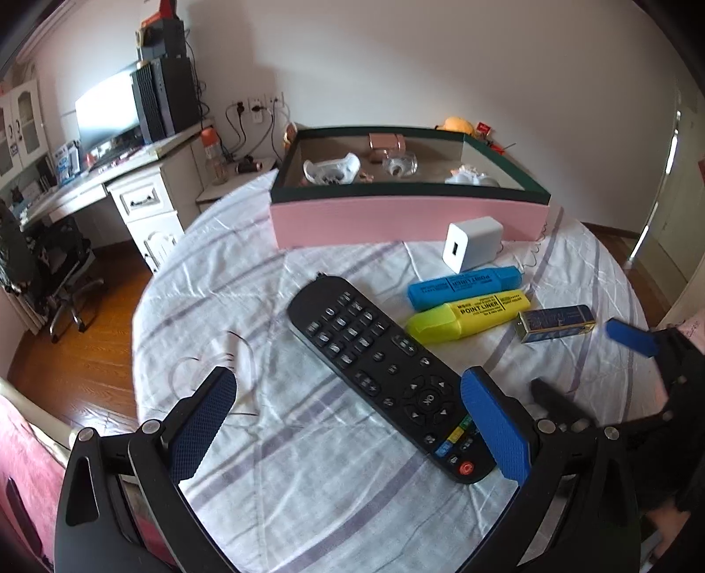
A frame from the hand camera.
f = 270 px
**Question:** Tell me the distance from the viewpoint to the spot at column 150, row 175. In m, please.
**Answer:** Depth: 0.701 m.

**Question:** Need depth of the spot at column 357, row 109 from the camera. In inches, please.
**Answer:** Depth: 42.5 in.

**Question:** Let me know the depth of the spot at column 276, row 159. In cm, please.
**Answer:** It's roughly 120.3 cm from the lens.

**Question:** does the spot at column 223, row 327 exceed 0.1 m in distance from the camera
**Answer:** yes

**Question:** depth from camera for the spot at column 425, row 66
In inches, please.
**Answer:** About 35.8 in.

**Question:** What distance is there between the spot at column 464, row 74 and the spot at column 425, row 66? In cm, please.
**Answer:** Just about 20.7 cm.

